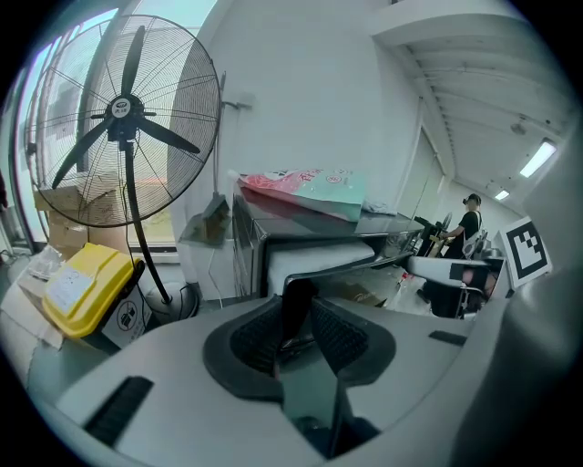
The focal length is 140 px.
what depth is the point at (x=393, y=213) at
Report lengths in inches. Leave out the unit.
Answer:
15.4
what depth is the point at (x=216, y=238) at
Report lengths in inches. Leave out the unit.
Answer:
24.5
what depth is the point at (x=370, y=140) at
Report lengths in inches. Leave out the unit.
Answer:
38.5
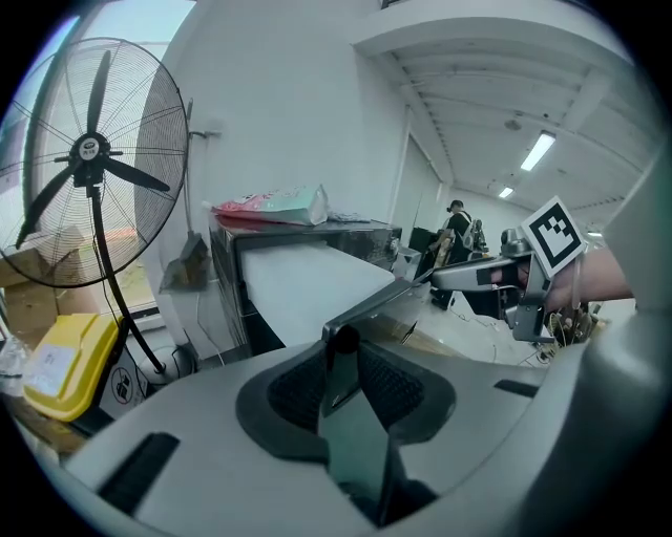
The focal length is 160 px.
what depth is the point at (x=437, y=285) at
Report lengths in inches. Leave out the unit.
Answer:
7.6
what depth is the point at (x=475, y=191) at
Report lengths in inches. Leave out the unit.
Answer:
144.2
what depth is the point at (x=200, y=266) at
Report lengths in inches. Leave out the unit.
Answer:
23.9
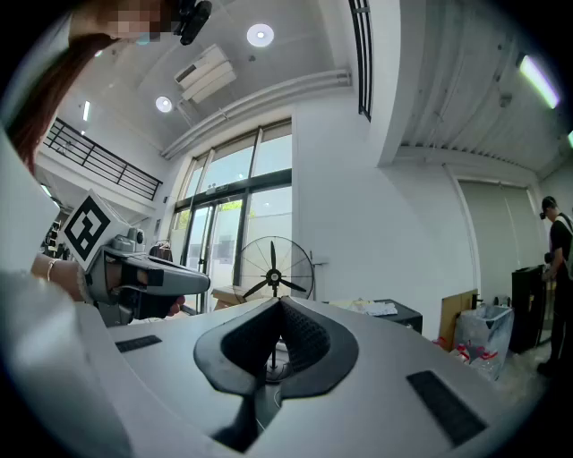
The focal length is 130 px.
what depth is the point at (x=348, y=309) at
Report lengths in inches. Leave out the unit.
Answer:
24.8
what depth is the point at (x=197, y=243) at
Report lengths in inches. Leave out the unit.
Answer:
98.3
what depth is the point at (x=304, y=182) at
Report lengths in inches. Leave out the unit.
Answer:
66.8
